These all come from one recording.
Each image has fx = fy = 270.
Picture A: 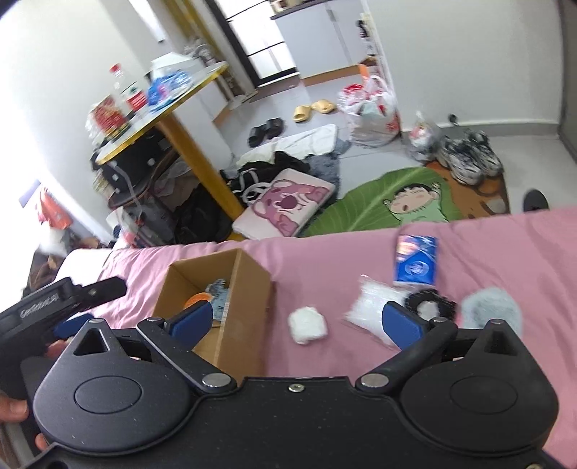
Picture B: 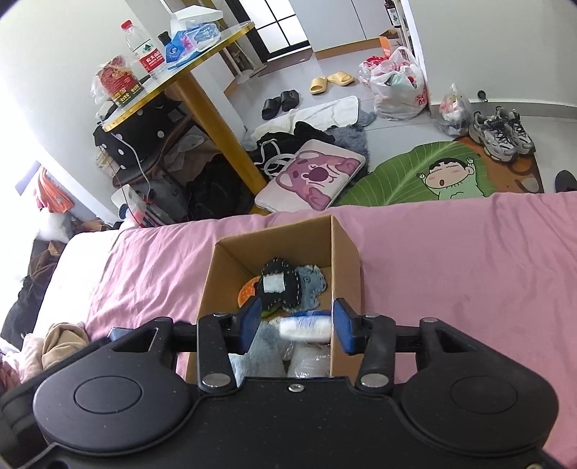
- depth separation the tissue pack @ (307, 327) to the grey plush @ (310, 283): 2.2 inches
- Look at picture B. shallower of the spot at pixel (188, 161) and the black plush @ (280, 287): The black plush @ (280, 287)
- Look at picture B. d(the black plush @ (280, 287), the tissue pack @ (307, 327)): 2.2 inches
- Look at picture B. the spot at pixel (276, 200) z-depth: 37.3 inches
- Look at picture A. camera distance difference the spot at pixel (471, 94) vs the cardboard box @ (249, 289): 20.3 inches
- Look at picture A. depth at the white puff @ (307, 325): 12.2 inches
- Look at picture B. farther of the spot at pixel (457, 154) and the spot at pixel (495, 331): The spot at pixel (457, 154)
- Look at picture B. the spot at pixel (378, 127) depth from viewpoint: 43.7 inches
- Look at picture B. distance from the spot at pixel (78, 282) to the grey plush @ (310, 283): 29.8 inches
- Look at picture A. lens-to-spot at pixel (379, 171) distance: 43.2 inches
